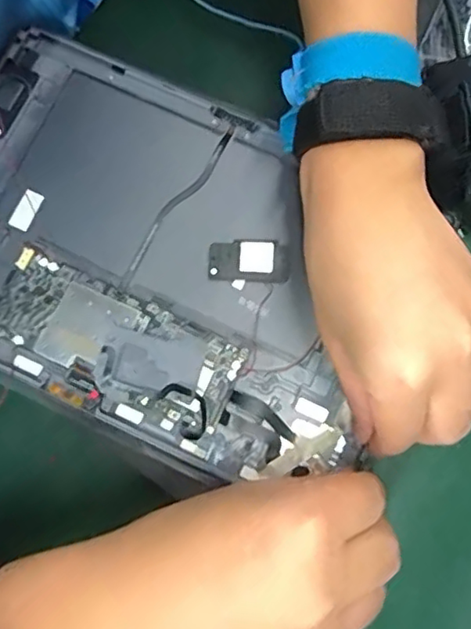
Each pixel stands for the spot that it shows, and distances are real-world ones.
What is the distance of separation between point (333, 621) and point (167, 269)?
0.17 meters

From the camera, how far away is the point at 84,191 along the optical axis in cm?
30.6

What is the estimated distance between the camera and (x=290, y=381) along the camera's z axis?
288mm

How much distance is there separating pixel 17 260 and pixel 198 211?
93mm

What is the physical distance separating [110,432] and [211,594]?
4.33 inches

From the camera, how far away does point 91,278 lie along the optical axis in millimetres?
299

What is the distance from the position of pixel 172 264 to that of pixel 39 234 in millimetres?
70

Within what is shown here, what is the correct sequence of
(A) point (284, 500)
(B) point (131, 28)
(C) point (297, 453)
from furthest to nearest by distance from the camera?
(B) point (131, 28), (C) point (297, 453), (A) point (284, 500)

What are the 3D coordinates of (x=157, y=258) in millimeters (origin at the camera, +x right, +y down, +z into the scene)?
(-39, -30, 298)

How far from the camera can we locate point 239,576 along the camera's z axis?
203 mm

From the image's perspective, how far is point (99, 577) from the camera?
0.21 metres

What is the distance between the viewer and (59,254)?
30.1 centimetres

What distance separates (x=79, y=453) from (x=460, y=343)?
207 mm

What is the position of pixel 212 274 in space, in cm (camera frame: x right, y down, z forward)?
(-1.1, -2.1, 29.6)

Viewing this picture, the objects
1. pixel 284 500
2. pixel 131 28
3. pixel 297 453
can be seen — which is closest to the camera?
pixel 284 500

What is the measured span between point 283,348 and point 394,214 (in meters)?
0.10

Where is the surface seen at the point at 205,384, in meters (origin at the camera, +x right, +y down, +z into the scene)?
(-0.014, 0.032, 0.289)

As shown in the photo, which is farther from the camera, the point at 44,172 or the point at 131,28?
the point at 131,28

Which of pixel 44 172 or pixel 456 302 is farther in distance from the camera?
pixel 44 172

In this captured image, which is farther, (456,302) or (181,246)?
(181,246)

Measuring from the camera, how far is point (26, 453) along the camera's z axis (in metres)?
0.32

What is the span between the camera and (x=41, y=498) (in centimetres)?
31.7

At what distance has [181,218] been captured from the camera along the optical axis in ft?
0.98
